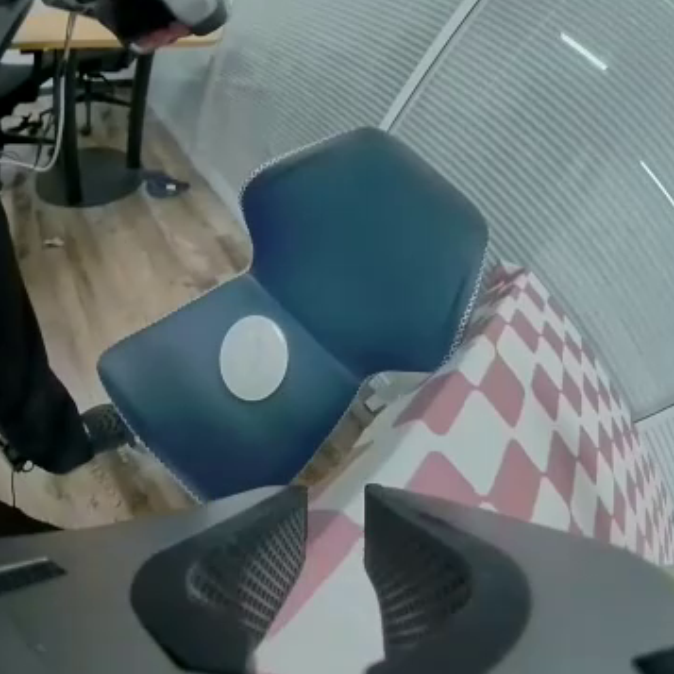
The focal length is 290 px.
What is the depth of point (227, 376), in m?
0.500
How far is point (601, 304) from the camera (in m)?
0.571
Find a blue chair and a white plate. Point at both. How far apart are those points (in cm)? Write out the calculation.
Blue chair: pixel (357, 246), depth ≈ 48.8 cm
White plate: pixel (255, 355), depth ≈ 54.4 cm
Gap across the image ≈ 27.5 cm
Depth gap = 54.4 − 48.8 = 5.6 cm
Distance = √(gap across the image² + depth gap²) = √(27.5² + 5.6²) = 28.1 cm
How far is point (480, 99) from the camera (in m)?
0.551
